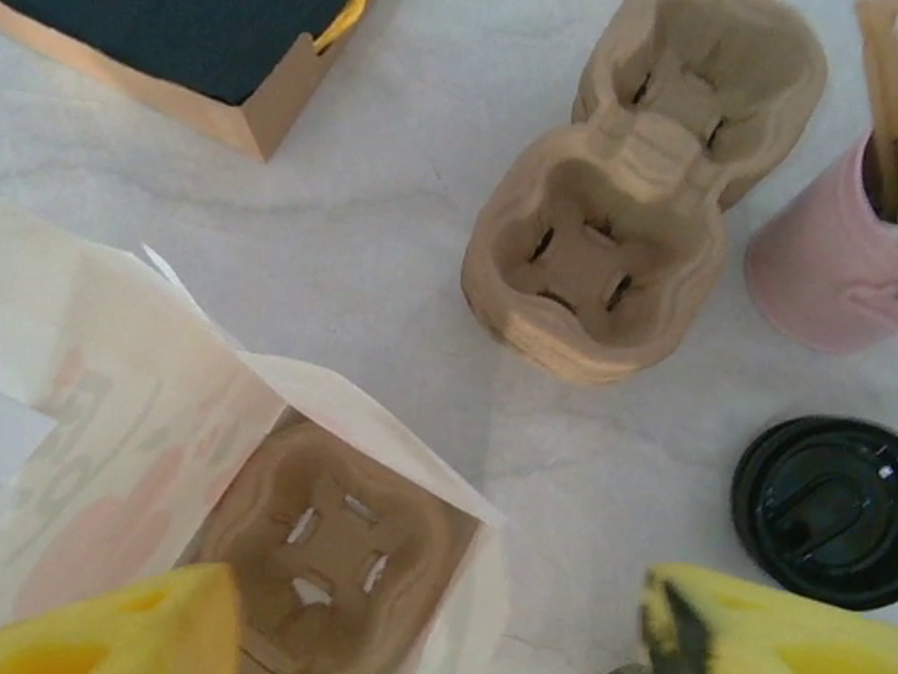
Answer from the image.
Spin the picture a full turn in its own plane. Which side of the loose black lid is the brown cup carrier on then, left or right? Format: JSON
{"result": "left"}
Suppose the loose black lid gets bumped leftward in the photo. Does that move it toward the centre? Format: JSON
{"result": "yes"}
